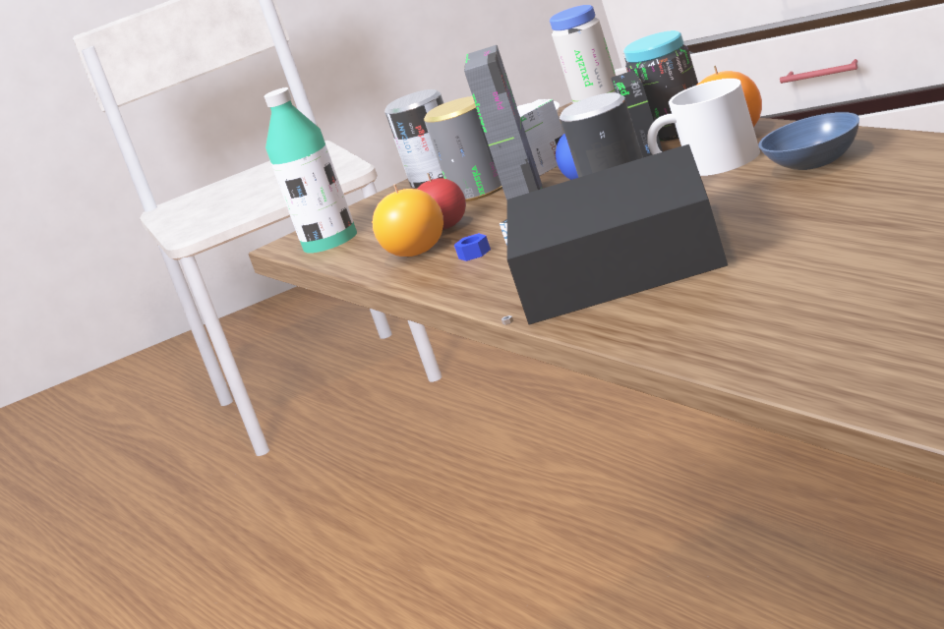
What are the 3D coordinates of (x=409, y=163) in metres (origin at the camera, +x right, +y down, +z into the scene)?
(-0.078, -0.189, 2.445)

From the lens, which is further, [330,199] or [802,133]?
[330,199]

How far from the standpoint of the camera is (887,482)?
9.605 ft

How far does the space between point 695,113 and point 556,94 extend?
2.92 meters

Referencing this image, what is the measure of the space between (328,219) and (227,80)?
8.145 ft

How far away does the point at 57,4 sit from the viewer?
4.57 metres

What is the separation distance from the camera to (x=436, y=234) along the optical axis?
7.141ft

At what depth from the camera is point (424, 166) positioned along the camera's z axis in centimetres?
243.7

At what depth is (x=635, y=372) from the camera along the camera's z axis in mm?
1690

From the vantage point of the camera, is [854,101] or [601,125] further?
[854,101]

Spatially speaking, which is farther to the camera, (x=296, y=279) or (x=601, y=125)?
(x=296, y=279)

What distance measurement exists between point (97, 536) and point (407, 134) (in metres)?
1.61

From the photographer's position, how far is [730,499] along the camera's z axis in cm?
303.9

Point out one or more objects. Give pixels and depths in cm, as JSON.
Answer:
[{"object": "can", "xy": [600, 133], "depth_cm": 209.8}, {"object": "mug", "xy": [712, 126], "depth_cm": 210.4}]

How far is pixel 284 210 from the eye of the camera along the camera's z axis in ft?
12.36

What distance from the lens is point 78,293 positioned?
4.74m

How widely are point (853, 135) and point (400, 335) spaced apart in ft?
7.71

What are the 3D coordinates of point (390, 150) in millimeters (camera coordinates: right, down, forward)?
(-204, -412, 4898)
